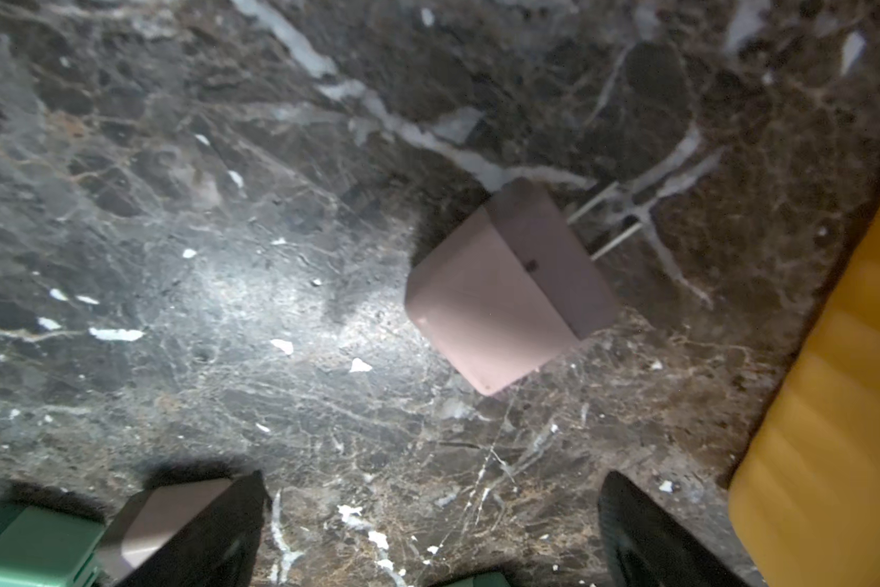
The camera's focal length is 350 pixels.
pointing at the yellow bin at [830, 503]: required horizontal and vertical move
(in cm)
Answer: right 12.9 centimetres, down 2.0 centimetres
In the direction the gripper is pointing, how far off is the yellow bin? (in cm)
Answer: 1.0 centimetres
